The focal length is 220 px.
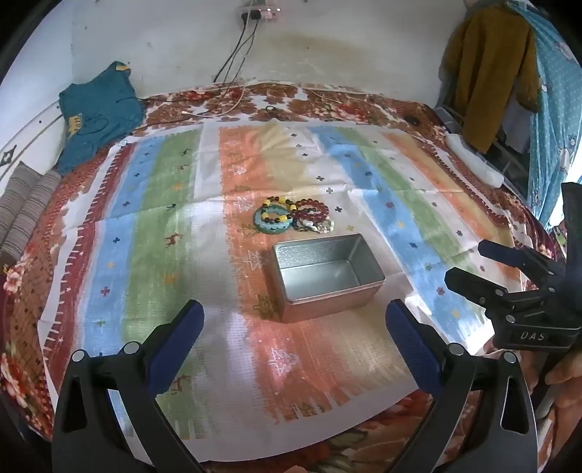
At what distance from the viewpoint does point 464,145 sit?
0.83 metres

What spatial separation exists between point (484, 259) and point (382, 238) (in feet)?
1.10

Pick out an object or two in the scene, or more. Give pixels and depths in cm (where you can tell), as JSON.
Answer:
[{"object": "tin", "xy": [327, 277], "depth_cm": 35.3}, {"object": "tangled bracelets", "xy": [295, 218]}]

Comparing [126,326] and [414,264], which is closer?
[126,326]

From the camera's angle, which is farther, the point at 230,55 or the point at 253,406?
the point at 230,55

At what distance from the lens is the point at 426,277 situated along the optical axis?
37.5cm

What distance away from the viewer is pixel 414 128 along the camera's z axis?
36.73 inches

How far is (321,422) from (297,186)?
44.4cm

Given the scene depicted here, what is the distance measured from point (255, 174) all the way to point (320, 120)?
0.47 m

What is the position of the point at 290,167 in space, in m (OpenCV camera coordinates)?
(-0.011, -0.182, 0.540)

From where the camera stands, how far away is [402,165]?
66.5 cm

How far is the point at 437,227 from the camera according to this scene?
48.1cm

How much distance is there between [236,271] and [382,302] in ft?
0.77

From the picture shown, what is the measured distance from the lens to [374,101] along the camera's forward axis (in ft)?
3.19

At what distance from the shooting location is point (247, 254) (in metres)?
0.36

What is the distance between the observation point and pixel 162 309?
27.1 cm

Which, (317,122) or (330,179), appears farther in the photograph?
(317,122)

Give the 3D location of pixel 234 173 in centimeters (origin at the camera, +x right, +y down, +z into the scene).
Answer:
(-14.2, -15.8, 50.1)
